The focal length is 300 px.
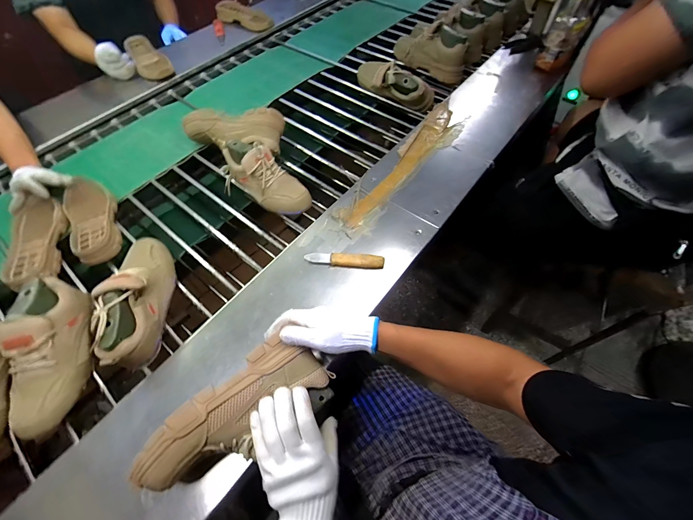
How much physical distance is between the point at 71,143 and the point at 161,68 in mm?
360

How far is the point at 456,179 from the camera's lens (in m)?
0.741

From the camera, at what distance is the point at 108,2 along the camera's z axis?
121.8cm

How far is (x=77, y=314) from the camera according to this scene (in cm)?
57.3

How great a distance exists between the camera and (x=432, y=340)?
1.476 ft

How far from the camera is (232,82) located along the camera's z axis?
108.5 centimetres

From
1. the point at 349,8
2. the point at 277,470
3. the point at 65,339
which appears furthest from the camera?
the point at 349,8

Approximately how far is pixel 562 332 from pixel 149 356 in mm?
1491

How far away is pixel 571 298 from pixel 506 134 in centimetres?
70.2

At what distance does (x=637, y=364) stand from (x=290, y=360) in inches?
54.34

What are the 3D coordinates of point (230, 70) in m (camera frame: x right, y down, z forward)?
(-0.430, -0.699, 1.118)

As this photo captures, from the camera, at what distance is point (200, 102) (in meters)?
1.037

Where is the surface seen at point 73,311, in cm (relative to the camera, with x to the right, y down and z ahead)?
(-51.6, 9.7, 57.3)

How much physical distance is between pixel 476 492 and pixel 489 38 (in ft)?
4.426

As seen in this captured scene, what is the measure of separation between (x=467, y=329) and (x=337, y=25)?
4.677 feet

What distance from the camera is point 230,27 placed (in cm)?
122.3

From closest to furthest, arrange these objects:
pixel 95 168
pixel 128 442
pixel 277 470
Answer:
pixel 277 470
pixel 128 442
pixel 95 168

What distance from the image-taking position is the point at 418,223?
2.223ft

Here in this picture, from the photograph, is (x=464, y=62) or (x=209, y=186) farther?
(x=209, y=186)

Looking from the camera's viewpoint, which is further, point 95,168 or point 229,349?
point 95,168

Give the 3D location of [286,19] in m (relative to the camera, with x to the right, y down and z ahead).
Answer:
(-0.254, -1.012, 1.278)

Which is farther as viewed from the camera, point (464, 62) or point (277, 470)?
point (464, 62)

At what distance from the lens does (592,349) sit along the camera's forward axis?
114.8 cm
